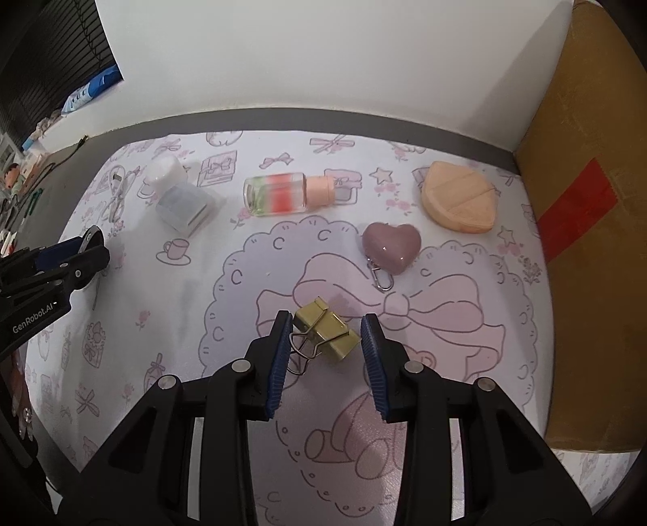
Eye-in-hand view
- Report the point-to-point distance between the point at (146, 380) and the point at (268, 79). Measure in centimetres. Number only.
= 29.4
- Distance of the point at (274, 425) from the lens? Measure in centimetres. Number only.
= 11.3
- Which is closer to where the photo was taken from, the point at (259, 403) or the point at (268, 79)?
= point at (259, 403)
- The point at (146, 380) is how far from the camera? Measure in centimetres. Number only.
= 12.1
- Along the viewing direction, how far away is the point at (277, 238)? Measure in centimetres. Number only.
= 16.5
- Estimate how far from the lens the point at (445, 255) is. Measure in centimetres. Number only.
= 15.6
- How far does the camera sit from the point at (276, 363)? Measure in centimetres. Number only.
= 7.9
